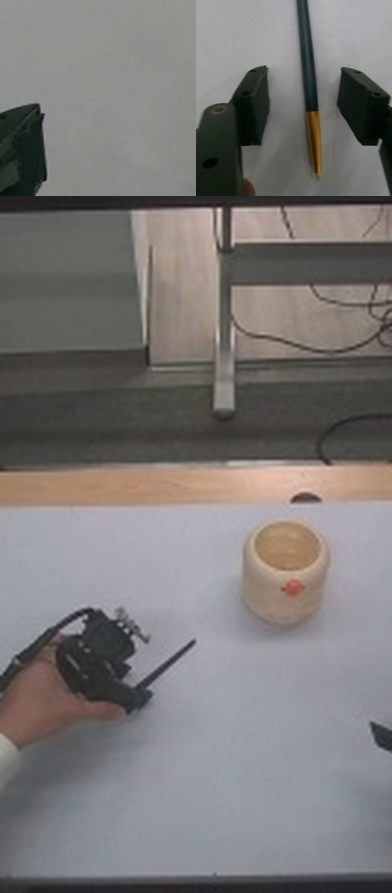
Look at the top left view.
The distance from the camera to the surface at column 93, row 25 is 220mm.
From the viewpoint of this photo, the surface at column 156, row 85 is 183mm away.
As far as I can tell, the surface at column 117, row 34 is 211mm from the camera.
Seen from the camera, the surface at column 7, row 54 lies at a depth of 219mm.
In camera coordinates, the surface at column 149, row 39 has a depth of 203mm.
